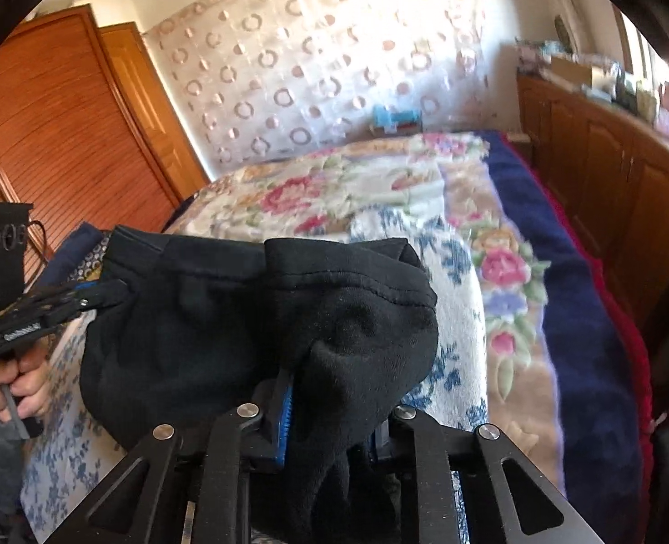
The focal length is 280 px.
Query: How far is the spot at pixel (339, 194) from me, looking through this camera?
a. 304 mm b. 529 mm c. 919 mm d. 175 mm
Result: c
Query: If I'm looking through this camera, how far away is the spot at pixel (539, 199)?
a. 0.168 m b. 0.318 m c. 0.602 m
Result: c
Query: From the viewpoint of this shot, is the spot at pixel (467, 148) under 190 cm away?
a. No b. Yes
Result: b
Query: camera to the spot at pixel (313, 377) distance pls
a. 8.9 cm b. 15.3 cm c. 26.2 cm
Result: a
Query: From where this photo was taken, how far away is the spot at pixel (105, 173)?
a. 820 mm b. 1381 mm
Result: a
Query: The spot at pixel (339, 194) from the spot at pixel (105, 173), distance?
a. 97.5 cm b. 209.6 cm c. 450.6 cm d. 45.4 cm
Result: a
